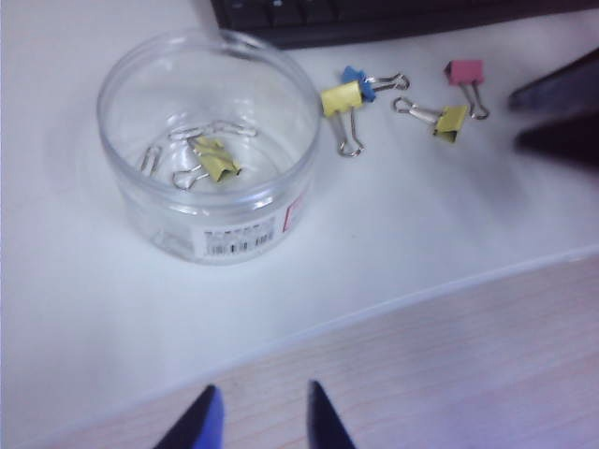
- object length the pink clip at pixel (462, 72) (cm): 2.7
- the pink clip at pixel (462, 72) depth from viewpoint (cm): 31.5
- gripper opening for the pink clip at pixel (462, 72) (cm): 1.7
